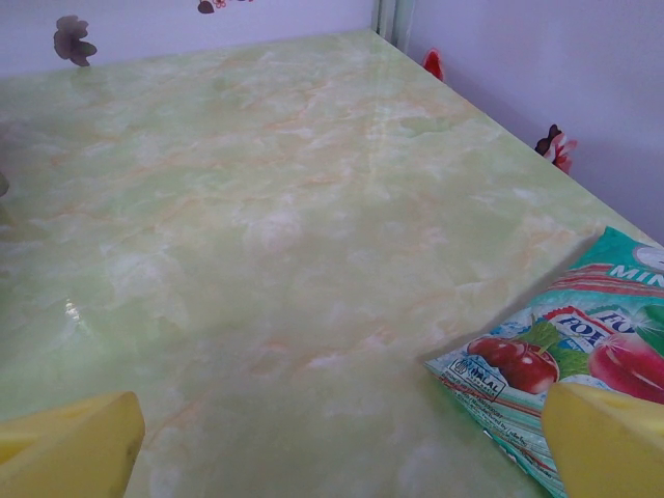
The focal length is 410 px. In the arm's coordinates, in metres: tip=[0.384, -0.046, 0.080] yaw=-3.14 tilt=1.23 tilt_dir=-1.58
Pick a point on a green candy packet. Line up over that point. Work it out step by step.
Green candy packet: pixel (561, 353)
Going straight down, the gripper lands at: (339, 492)
Offset right in the picture ≈ 0.083 m
Offset up in the picture ≈ 0.038 m
Picture right, in the arm's axes = (cos(yaw), sin(yaw)) = (cos(-3.14), sin(-3.14)) = (-1.000, -0.002)
Picture up, in the arm's axes = (-sin(yaw), cos(yaw)) = (0.002, -1.000)
Move = offset right × picture right + offset up × picture up = 0.083 × (-1.000, -0.002) + 0.038 × (0.002, -1.000) = (-0.083, -0.038) m
New position = tip + move = (0.384, -0.046) + (-0.083, -0.038) = (0.301, -0.084) m
Length of the move = √((-0.083)² + (-0.038)²) = 0.091 m
Lined up before moving (within 0.02 m)? 0.091 ≥ 0.02, so no
